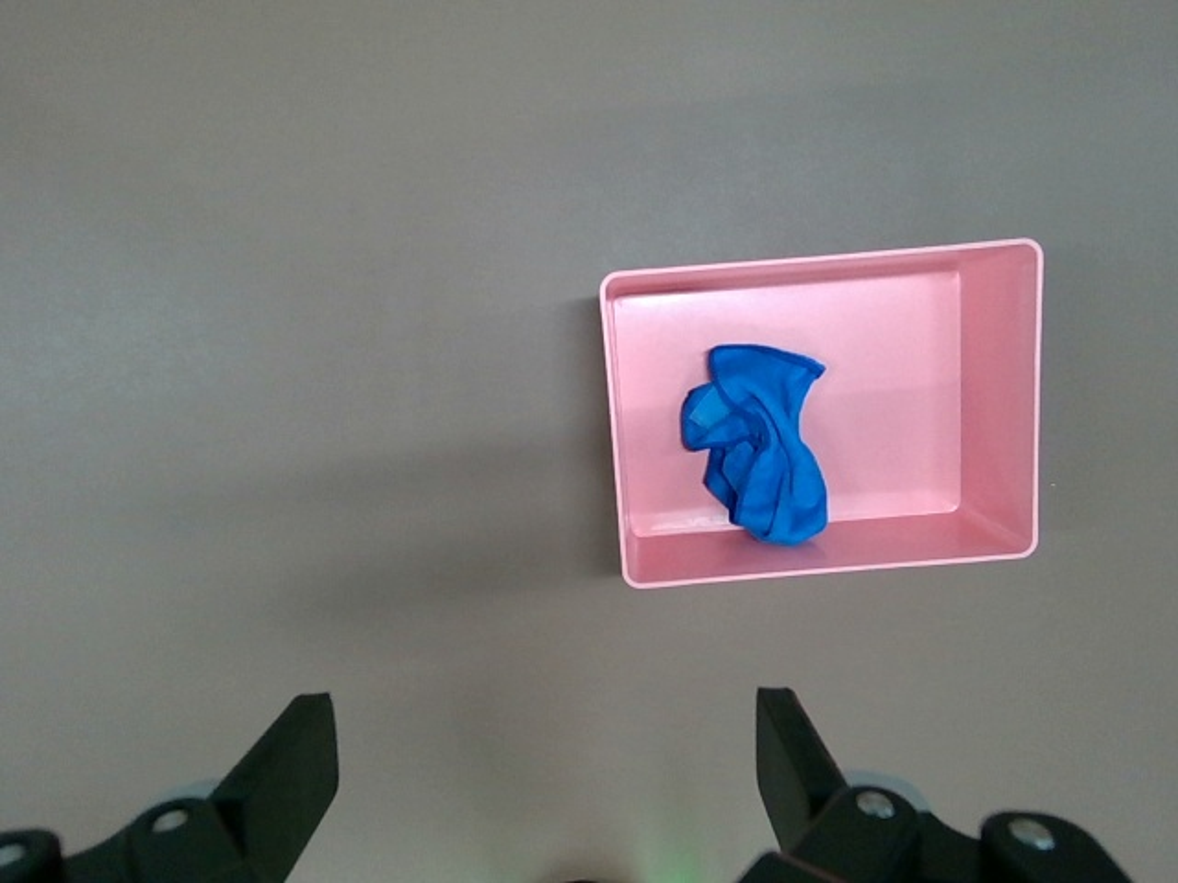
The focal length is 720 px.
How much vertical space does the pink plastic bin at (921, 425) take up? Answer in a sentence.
In this pose, the height of the pink plastic bin at (921, 425) is 3.2 inches.

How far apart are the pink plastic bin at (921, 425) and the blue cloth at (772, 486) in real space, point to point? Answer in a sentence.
In the real scene, the pink plastic bin at (921, 425) and the blue cloth at (772, 486) are separated by 6.2 inches, point to point.

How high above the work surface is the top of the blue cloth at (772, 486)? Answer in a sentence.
Measured up from the work surface, the highest point of the blue cloth at (772, 486) is at 2.2 inches.

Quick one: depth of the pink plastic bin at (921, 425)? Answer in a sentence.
The camera depth at the pink plastic bin at (921, 425) is 24.7 inches.

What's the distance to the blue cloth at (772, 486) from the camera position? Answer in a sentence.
The blue cloth at (772, 486) lies at roughly 23.2 inches from the camera.

